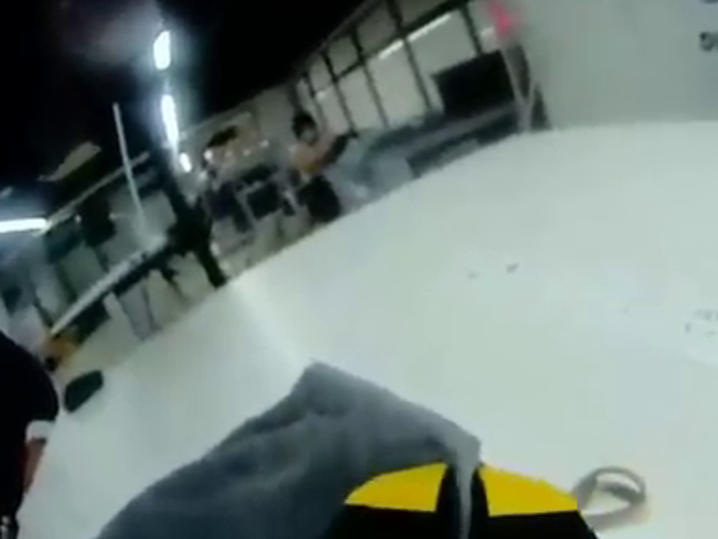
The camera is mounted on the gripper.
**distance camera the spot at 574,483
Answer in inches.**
4.9

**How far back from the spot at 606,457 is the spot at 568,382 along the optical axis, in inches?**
1.9

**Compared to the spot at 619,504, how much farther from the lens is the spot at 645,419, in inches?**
1.0

